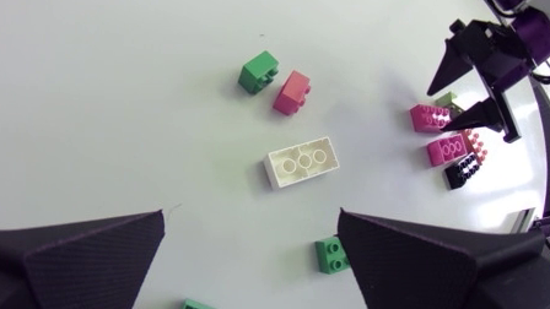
Please determine how far apart the spot at <467, 136> and the white large brick @ <301, 163> are.

Approx. 278 millimetres.

The spot at <357, 108> is less than 700 millimetres from camera, true?

Yep.

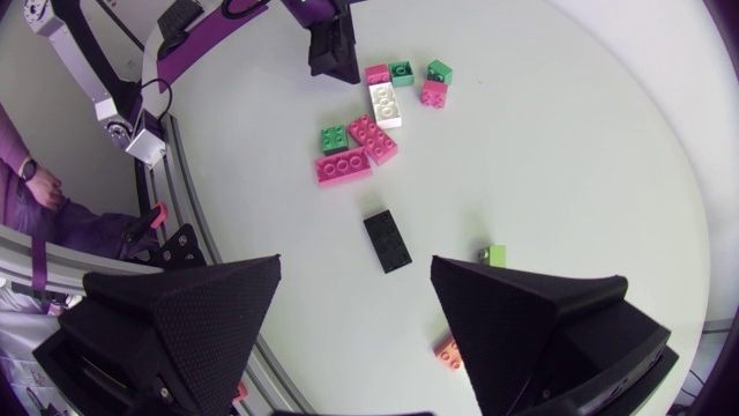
Please determine how far apart the spot at <206, 395> and the black brick @ <388, 240> are.

Approx. 238 millimetres.

The spot at <183, 235> is less than 150 millimetres from camera, true?

Nope.

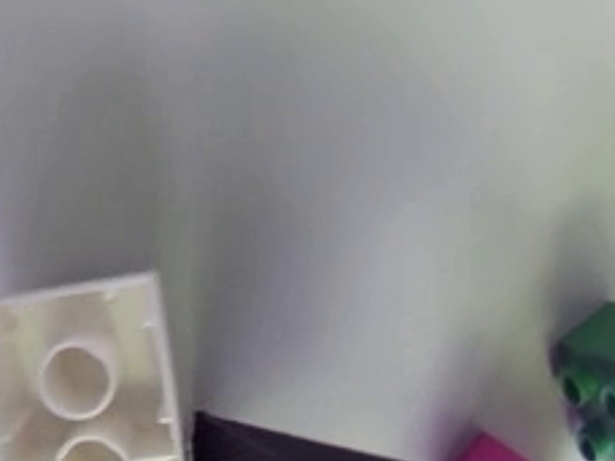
Please determine how far apart the spot at <613, 149> and the spot at <109, 260> are.

Approx. 119 millimetres.

The spot at <613, 149> is less than 80 millimetres from camera, true?

Nope.

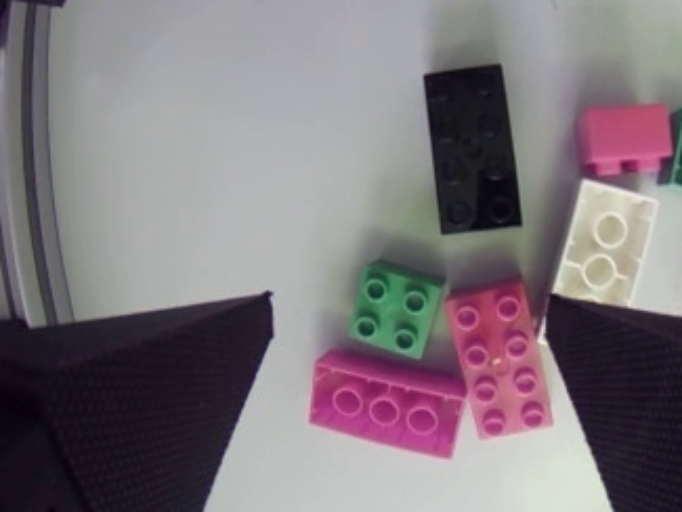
Please determine how far apart the green small brick @ <395, 305> and the spot at <397, 443> are.

Approx. 61 millimetres.

The spot at <403, 271> is less than 100 millimetres from camera, true?

Nope.

